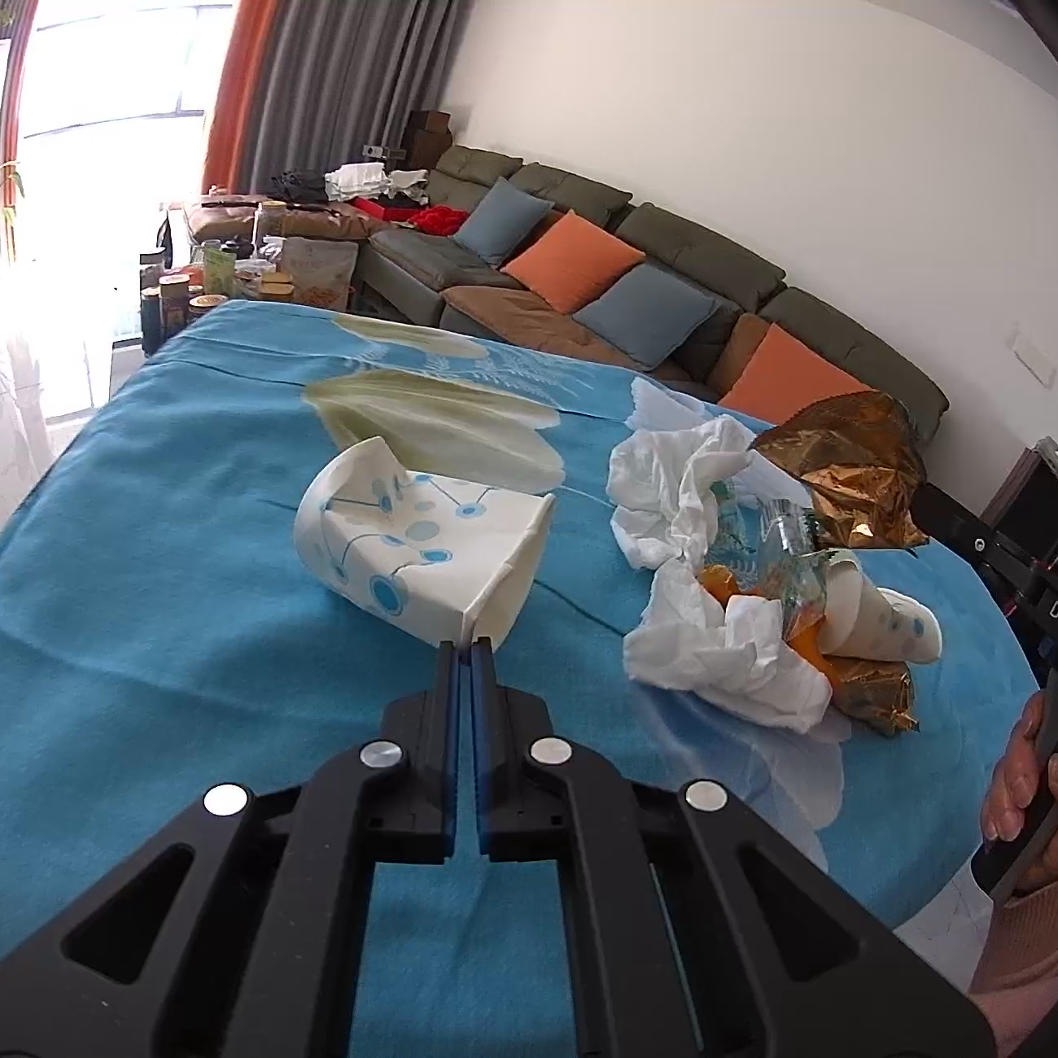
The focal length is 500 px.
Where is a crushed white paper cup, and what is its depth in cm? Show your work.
Location: (413, 554)
Edges: (299, 507), (532, 584)
Size in pixels = √((532 − 299)² + (584 − 507)²) = 245 px
Physical size ≈ 7.5 cm
Distance from the camera = focal length × physical size / size in pixels = 500 × 7.5 / 245 = 15.3 cm
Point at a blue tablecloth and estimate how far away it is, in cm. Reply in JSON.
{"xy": [132, 619], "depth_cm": 13.6}
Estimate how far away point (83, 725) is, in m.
0.105
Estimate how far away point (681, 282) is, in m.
1.366
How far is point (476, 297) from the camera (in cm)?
151.0
